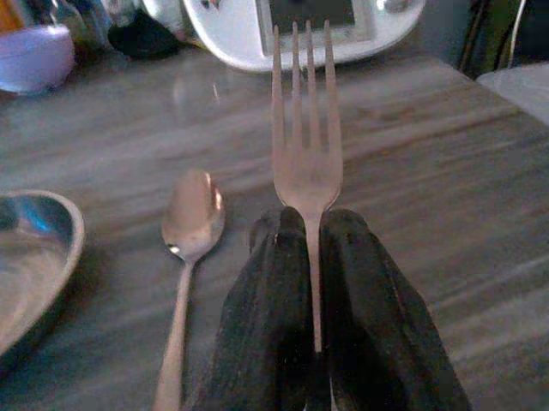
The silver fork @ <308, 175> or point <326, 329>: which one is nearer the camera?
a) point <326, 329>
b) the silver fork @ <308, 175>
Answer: a) point <326, 329>
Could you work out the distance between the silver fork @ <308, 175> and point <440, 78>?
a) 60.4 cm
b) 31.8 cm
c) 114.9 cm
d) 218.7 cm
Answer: b) 31.8 cm
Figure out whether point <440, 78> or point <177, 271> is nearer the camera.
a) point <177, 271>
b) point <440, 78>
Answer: a) point <177, 271>
